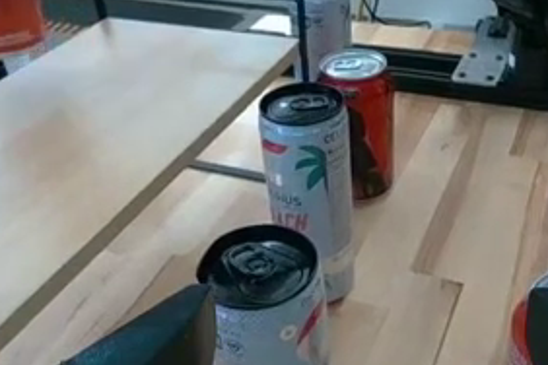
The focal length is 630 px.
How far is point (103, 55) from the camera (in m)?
0.500
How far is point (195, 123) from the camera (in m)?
0.405
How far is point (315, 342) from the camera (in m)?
0.288
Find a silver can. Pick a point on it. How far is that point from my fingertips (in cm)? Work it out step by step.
Where the fingertips would meet: pixel (373, 314), depth ~ 11.0 cm
Silver can: pixel (302, 123), depth ~ 37.9 cm
Ahead = object depth - fingertip depth = 37.9 - 11.0 = 26.9 cm
Right of the fingertips ~ -1.8 cm
Down from the fingertips ~ -6.7 cm
Straight-line distance = sqrt(ahead**2 + right**2 + down**2) = sqrt(26.9**2 + (-1.8)**2 + (-6.7)**2) = 27.8 cm
